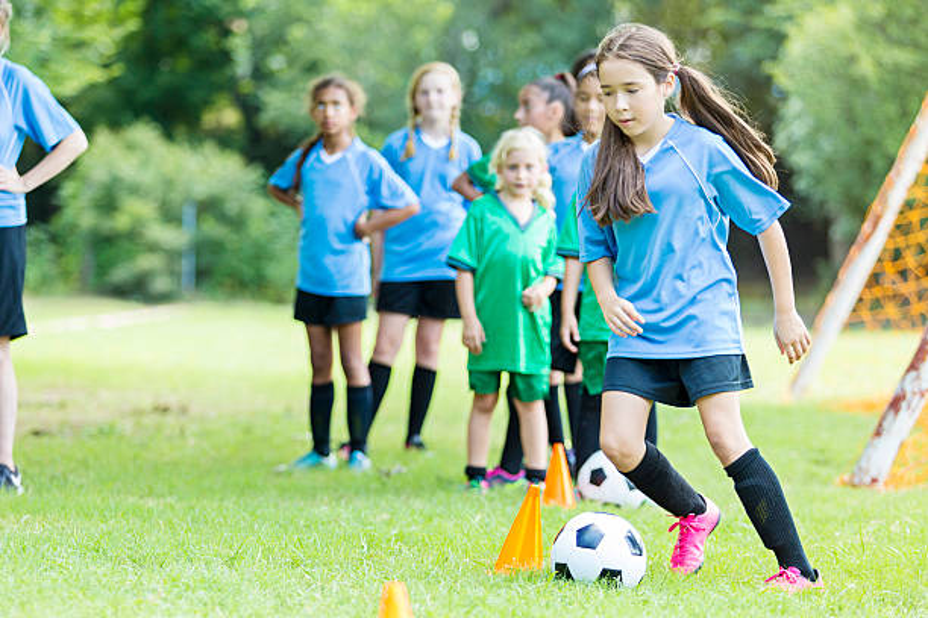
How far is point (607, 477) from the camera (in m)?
10.687
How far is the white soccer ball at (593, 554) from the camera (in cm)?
749.6
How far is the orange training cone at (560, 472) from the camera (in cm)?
1050.8
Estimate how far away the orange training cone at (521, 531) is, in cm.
786.3
